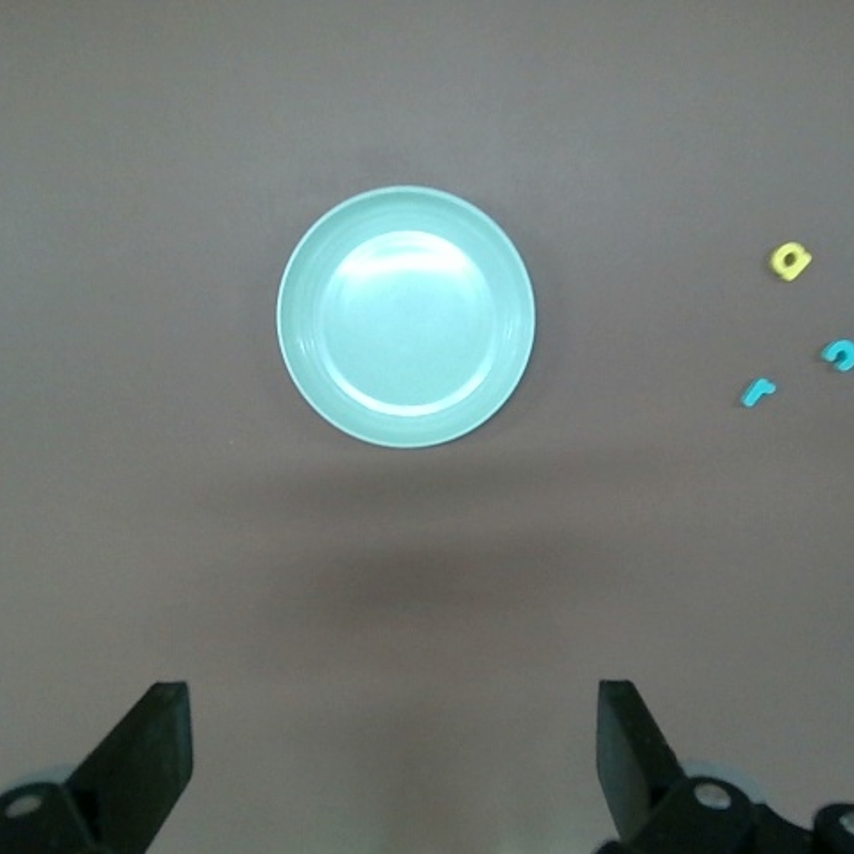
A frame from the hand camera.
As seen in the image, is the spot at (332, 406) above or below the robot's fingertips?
above
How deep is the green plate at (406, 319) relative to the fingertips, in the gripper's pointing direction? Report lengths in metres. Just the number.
0.395
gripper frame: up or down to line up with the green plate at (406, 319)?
up
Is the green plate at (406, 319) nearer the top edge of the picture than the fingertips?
yes
